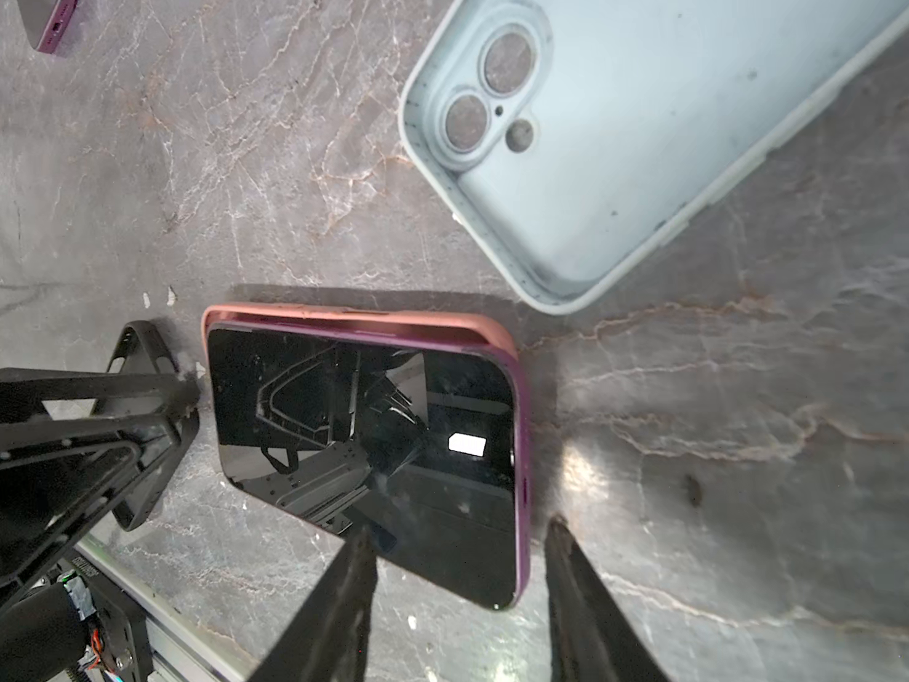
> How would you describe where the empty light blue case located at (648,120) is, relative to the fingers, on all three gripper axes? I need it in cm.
right 4.4 centimetres, up 8.1 centimetres, forward 4.0 centimetres
